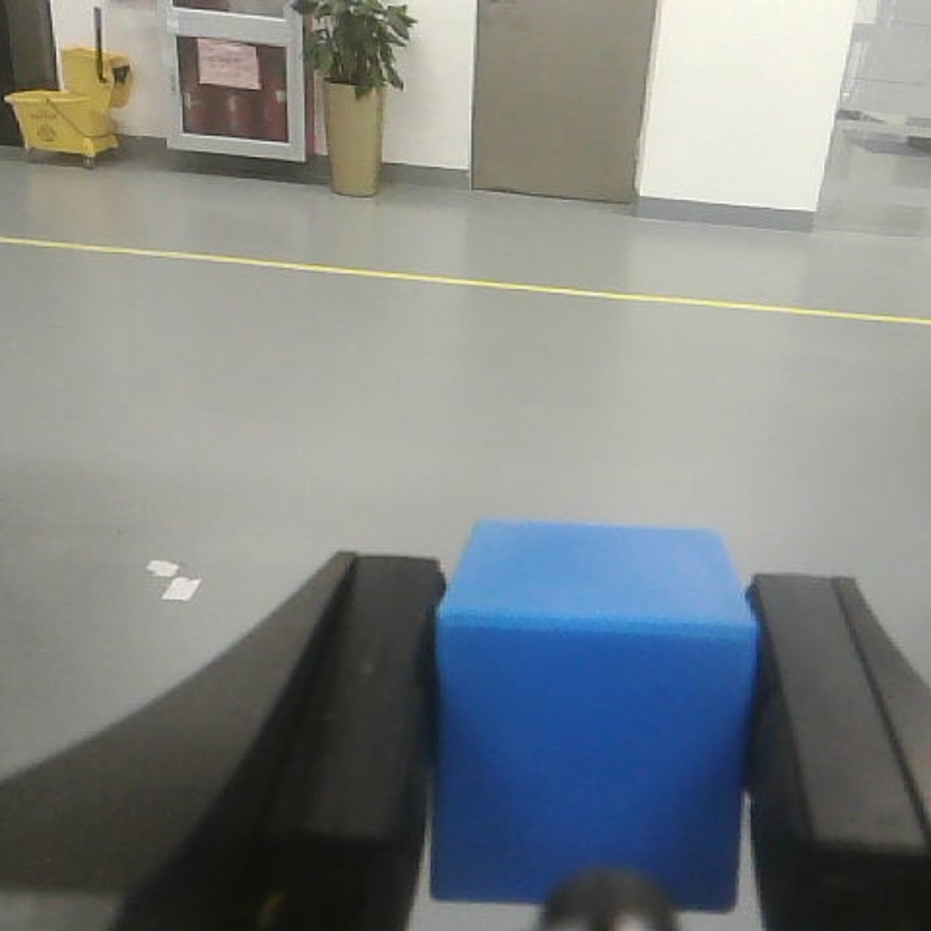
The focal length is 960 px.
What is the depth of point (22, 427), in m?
2.196
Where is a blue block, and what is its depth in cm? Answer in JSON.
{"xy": [600, 644], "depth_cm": 9.7}
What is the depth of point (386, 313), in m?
3.141
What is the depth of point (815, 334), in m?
3.352
